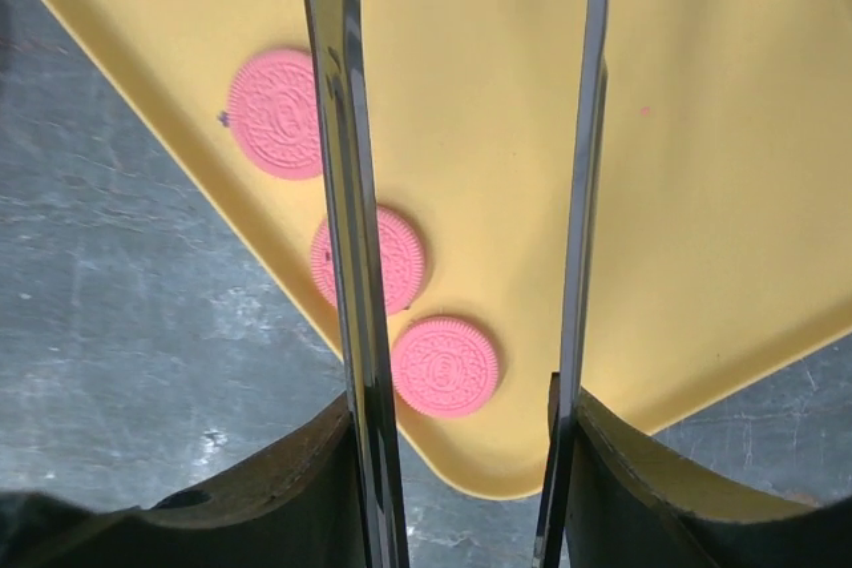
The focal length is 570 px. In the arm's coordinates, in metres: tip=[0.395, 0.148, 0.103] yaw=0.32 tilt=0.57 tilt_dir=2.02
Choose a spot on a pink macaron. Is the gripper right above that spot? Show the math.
Pink macaron: at (441, 355)
Going straight down, the gripper lands at: (484, 299)
Gap right in the picture ≈ -0.017 m
Gap up in the picture ≈ -0.022 m
Picture right, in the arm's axes = (cos(yaw), sin(yaw)) = (cos(0.32), sin(0.32)) = (0.949, 0.315)
Picture up, in the arm's axes = (-sin(yaw), cos(yaw)) = (-0.315, 0.949)
Move = gap right * picture right + gap up * picture up = -0.017 * (0.949, 0.315) + (-0.022) * (-0.315, 0.949) = (-0.009, -0.026) m
Goal = tip + move = (0.395, 0.148) + (-0.009, -0.026) = (0.386, 0.122) m
Distance to move = sqrt((-0.009)^2 + (-0.026)^2) = 0.028 m
Lined up (within 0.02 m)? 0.028 >= 0.02, so no
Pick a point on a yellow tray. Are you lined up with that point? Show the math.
Yellow tray: at (787, 205)
Going straight down, the gripper lands at: (484, 299)
Gap right in the picture ≈ 0.108 m
Gap up in the picture ≈ 0.038 m
Picture right, in the arm's axes = (cos(yaw), sin(yaw)) = (cos(0.32), sin(0.32)) = (0.949, 0.315)
Picture up, in the arm's axes = (-sin(yaw), cos(yaw)) = (-0.315, 0.949)
Move = gap right * picture right + gap up * picture up = 0.108 * (0.949, 0.315) + 0.038 * (-0.315, 0.949) = (0.091, 0.070) m
Goal = tip + move = (0.395, 0.148) + (0.091, 0.070) = (0.486, 0.218) m
Distance to move = sqrt(0.091^2 + 0.070^2) = 0.115 m
Lined up (within 0.02 m)? 0.115 >= 0.02, so no
